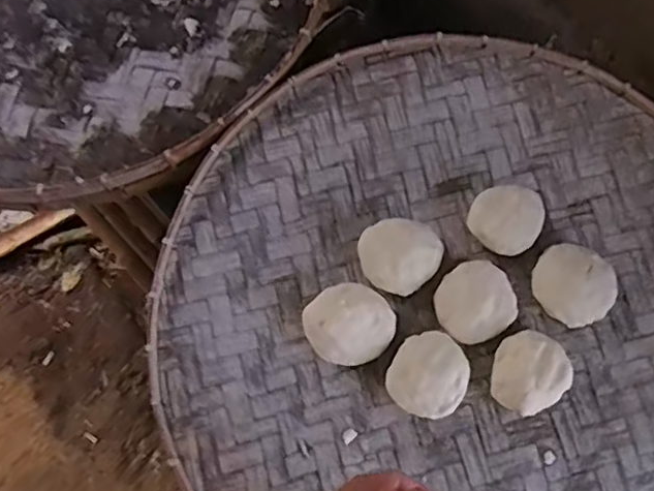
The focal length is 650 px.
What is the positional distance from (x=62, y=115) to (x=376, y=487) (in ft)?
1.949

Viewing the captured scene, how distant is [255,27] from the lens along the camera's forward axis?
0.863 m

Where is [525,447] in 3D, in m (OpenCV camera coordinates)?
(0.219, 0.222, 0.688)

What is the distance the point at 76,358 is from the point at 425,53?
3.197ft

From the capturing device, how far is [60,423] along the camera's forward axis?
1331mm

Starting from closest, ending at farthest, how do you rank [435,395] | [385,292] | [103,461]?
1. [435,395]
2. [385,292]
3. [103,461]

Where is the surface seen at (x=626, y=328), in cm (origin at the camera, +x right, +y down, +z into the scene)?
(34.7, 9.6, 72.9)

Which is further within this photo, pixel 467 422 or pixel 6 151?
pixel 6 151

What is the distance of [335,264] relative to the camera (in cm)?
76.9

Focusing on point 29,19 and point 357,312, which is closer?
point 357,312

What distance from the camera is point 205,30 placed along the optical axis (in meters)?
0.869

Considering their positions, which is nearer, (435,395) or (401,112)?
(435,395)

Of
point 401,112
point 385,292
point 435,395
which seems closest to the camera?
point 435,395

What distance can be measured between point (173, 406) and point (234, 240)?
0.203m

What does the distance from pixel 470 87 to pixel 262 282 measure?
0.364m

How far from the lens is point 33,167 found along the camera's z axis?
2.678ft

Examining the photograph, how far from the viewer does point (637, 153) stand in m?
0.806

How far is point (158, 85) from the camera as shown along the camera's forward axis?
0.844 metres

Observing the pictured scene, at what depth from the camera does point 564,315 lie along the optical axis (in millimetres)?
725

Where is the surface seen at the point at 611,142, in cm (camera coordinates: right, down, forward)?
(35.7, -12.8, 81.4)

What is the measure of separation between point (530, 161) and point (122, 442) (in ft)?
3.243

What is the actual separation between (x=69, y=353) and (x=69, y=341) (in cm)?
2.5

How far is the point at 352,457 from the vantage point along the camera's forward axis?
692 mm
